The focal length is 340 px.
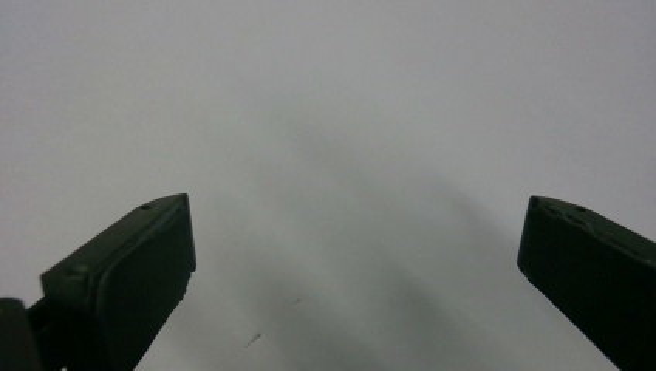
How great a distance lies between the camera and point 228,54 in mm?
170

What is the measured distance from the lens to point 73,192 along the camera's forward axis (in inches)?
5.25

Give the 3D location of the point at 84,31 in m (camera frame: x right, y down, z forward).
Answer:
(-0.125, -0.080, 0.172)

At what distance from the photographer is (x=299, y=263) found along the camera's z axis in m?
0.126

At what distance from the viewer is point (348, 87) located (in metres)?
0.165

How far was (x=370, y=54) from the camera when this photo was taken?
175 mm

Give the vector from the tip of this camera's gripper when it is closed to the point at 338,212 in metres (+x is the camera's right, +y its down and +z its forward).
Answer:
(-0.004, 0.002, 0.024)

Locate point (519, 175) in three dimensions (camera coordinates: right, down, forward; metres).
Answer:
(0.085, -0.005, 0.148)

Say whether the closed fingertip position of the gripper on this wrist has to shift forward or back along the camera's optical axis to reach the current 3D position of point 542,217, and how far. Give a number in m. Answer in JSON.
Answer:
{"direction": "back", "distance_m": 0.029}

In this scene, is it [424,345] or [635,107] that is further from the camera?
[635,107]

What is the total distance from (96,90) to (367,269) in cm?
14.8

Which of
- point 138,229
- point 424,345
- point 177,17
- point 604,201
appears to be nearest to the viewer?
point 138,229

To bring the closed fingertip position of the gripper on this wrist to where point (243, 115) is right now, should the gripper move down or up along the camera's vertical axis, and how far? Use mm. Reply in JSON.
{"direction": "up", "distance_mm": 41}

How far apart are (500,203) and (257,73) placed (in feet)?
0.417

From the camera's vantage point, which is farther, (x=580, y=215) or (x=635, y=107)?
(x=635, y=107)

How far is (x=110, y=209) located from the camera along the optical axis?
0.431 feet

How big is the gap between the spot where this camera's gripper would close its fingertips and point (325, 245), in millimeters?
25

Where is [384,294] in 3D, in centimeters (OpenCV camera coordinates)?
(2.1, 4.0, 12.3)

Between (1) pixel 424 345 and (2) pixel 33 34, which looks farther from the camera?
(2) pixel 33 34

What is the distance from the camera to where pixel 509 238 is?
135 mm

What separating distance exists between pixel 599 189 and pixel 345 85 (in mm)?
124

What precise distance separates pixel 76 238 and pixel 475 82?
191mm

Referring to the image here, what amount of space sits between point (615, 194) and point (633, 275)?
0.350ft

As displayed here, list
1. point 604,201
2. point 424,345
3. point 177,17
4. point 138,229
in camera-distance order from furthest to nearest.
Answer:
point 177,17
point 604,201
point 424,345
point 138,229

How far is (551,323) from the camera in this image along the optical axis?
122mm

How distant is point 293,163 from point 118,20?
128 mm

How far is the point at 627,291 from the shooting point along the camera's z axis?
6.6 centimetres
